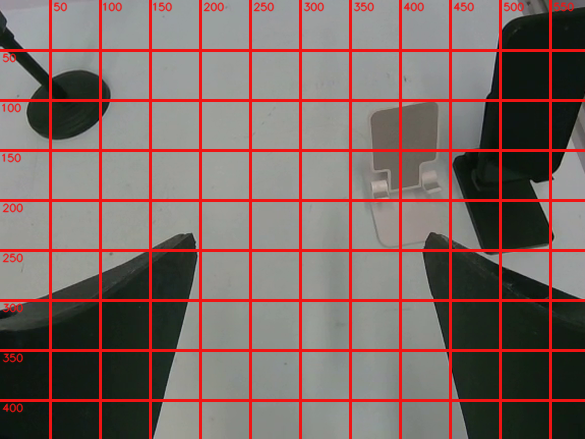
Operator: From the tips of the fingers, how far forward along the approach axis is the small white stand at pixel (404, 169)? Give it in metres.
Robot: 0.180
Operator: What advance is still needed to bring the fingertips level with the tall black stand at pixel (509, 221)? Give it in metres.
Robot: 0.153
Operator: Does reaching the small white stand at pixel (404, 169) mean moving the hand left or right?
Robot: right
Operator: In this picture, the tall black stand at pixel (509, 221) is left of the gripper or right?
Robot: right
